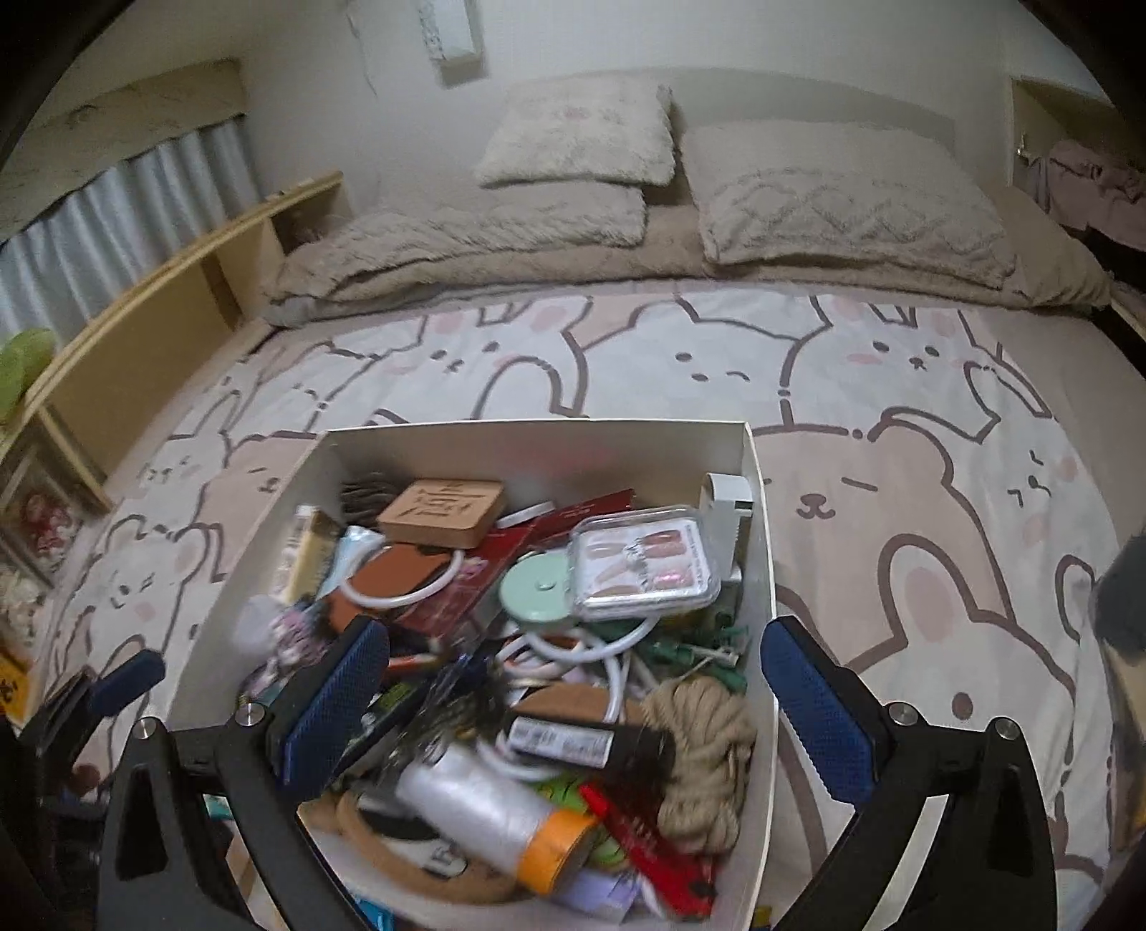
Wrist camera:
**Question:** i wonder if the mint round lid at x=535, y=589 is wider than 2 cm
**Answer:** Yes.

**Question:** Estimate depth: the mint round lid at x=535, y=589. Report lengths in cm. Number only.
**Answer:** 22.6

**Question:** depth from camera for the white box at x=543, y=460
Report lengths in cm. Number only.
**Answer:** 28.2

